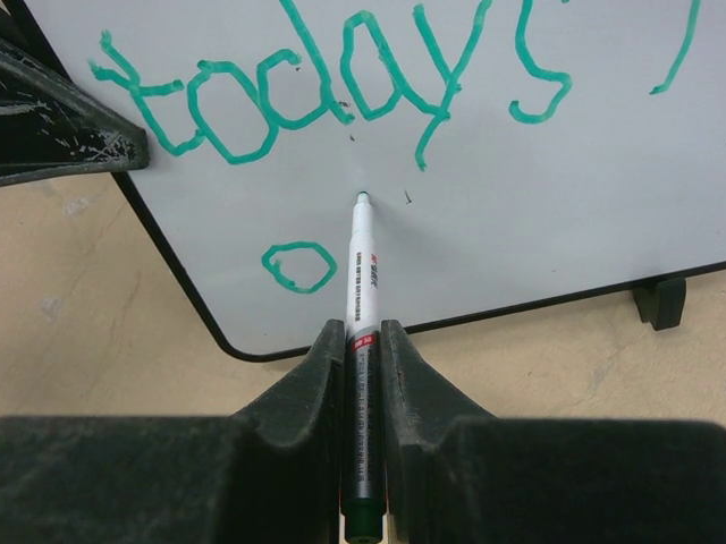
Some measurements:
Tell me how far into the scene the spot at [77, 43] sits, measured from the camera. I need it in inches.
6.1 in

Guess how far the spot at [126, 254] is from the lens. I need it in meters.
0.318 m

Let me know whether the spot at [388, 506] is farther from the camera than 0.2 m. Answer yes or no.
no

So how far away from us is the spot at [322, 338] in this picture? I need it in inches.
4.9 in

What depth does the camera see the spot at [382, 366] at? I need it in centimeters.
12.0 cm

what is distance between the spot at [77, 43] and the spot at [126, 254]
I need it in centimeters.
18.6 cm

